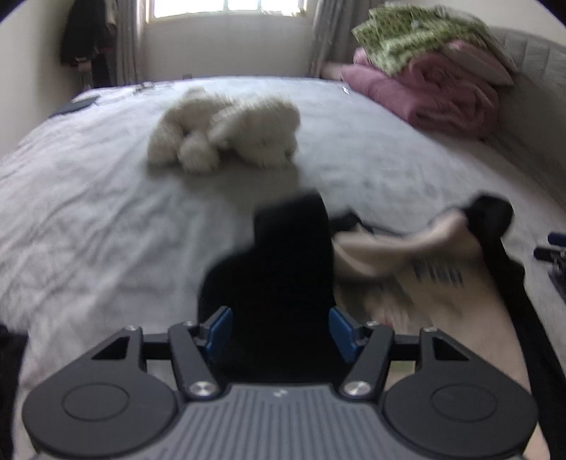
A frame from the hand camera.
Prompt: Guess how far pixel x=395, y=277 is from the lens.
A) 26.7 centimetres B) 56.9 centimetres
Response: A

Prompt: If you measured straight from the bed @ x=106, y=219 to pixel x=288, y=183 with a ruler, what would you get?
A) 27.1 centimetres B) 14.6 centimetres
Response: A

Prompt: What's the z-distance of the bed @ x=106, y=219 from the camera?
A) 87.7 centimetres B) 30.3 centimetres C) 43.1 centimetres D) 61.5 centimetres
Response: B

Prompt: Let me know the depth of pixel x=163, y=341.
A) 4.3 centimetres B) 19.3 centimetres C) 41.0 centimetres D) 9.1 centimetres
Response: D

